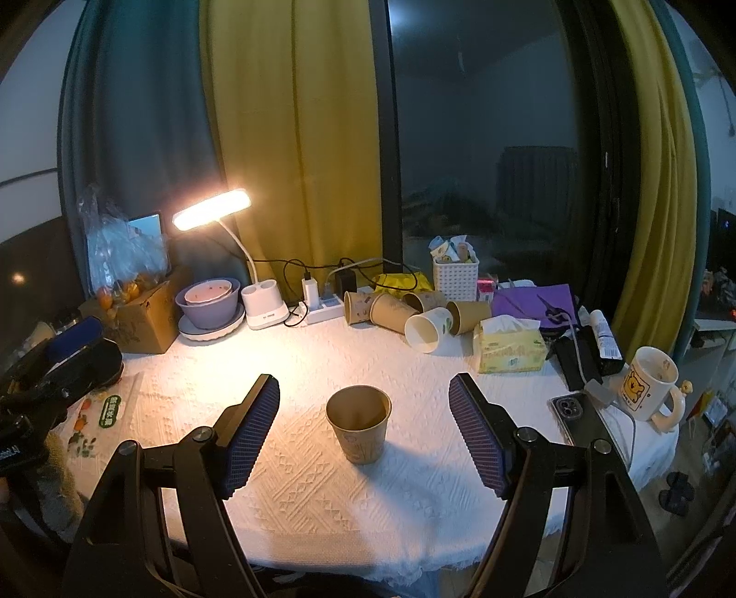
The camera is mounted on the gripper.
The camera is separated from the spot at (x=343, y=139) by 568 mm.
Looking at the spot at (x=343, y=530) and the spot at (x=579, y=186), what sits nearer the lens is the spot at (x=343, y=530).
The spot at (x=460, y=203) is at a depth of 842 mm.
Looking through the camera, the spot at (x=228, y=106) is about 445 mm away.
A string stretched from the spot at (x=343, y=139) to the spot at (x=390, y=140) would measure 140 mm.
